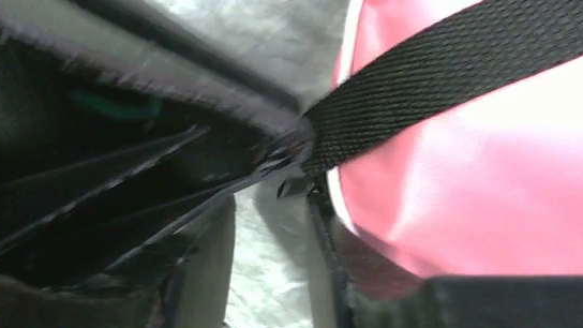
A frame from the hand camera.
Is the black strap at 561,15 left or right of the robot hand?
My answer: right.
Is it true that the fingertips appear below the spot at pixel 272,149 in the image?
Yes.
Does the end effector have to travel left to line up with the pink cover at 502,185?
no
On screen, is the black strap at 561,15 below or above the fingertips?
In the image, the black strap at 561,15 is above the fingertips.
